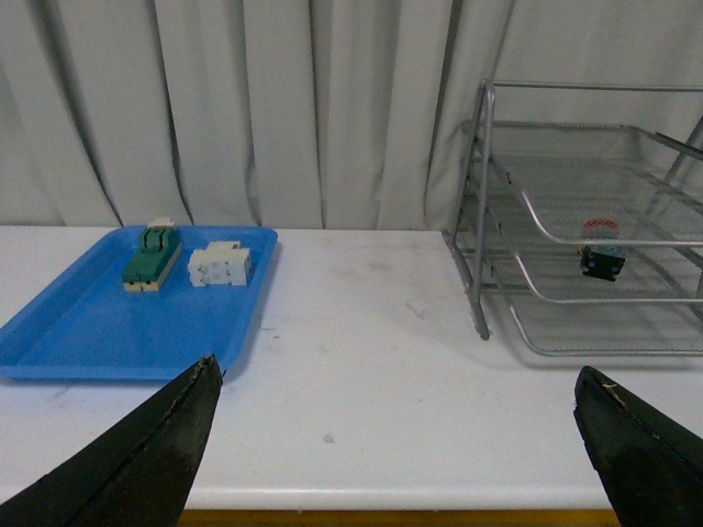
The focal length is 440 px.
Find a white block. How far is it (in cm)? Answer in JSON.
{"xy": [219, 266], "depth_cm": 56.9}
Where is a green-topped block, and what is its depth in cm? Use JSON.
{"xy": [153, 258], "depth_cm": 58.9}
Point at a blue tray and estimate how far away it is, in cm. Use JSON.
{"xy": [100, 329], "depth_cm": 51.6}
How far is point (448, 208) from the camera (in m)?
0.707
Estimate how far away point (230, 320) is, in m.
0.528
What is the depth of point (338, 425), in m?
0.404
